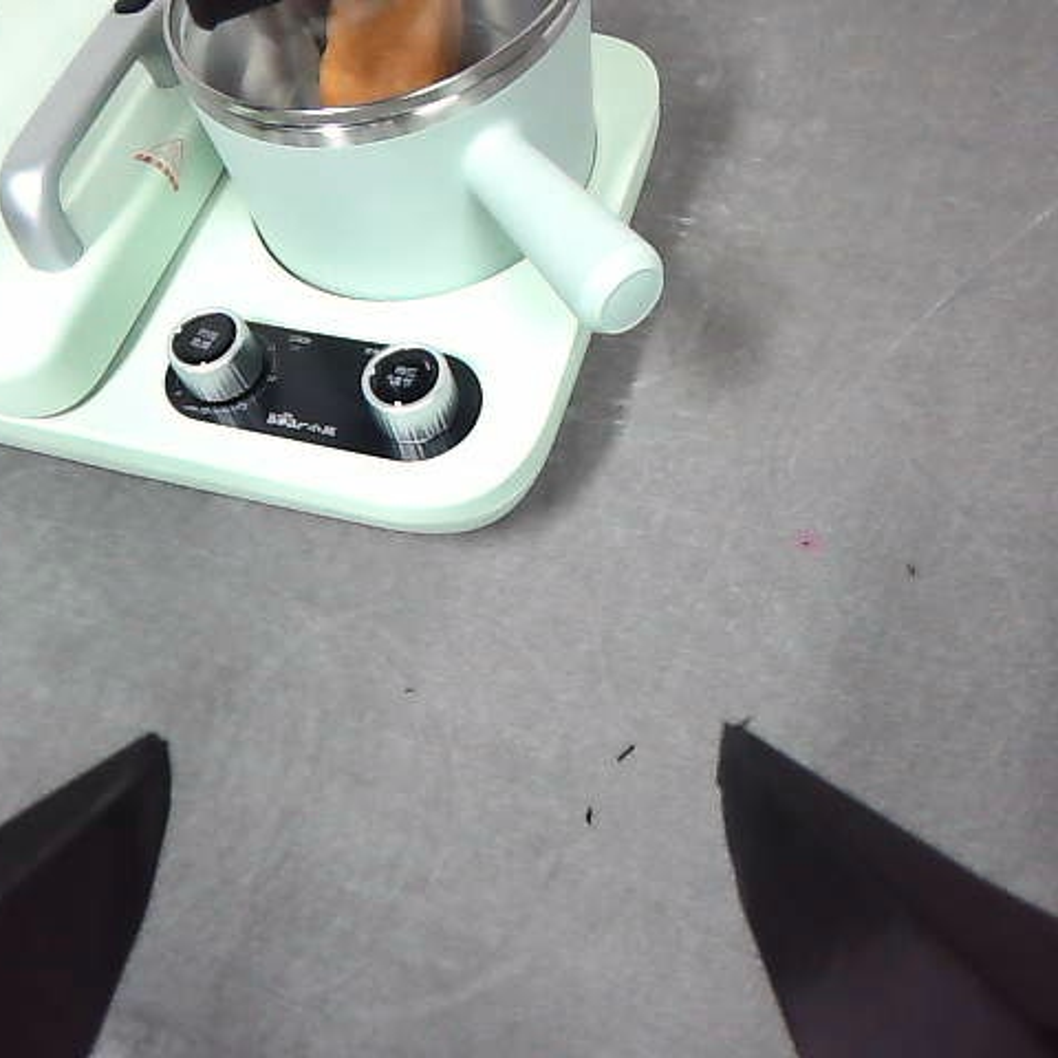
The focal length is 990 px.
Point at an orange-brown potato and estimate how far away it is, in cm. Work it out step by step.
Pixel: (389, 45)
Edge pixels: (325, 52), (459, 52)
Apparent size = 459 - 325 = 134 px
True size ≈ 5.1 cm
Distance from the camera = focal length · true size / apparent size = 990 · 5.1 / 134 = 37.7 cm
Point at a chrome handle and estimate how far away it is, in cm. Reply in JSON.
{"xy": [124, 42], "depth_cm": 40.8}
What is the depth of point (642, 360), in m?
0.44
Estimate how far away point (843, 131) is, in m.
0.47
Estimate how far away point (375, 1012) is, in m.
0.33
